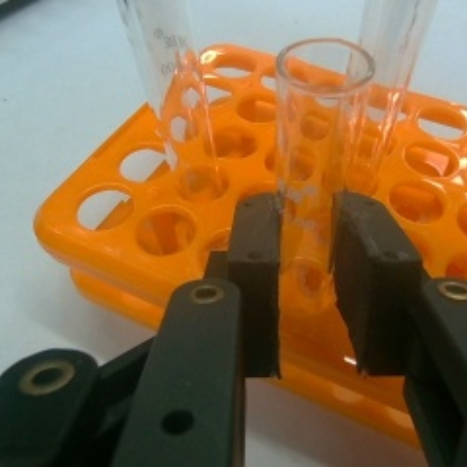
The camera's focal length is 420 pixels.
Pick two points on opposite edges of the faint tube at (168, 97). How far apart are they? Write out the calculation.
True size ≈ 1.7 cm
Opposite edges: (149, 104), (204, 87)
Size in pixels = √((204 - 149)² + (104 - 87)²) = 58 px
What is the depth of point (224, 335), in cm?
6.4
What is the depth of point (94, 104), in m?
0.24
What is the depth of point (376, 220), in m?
0.09
